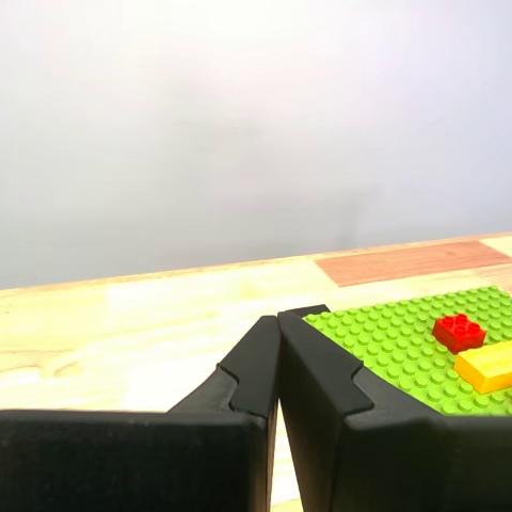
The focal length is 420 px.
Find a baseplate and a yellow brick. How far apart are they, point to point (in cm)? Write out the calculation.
Baseplate: pixel (387, 335), depth ≈ 40.7 cm
Yellow brick: pixel (501, 365), depth ≈ 34.0 cm
Gap across the image ≈ 7.1 cm
Depth gap = 40.7 - 34.0 = 6.7 cm
Total distance = √(gap across the image² + depth gap²) = √(7.1² + 6.7²) = 9.8 cm
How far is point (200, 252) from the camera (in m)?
1.10
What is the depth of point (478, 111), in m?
1.17
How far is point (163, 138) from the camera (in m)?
0.95
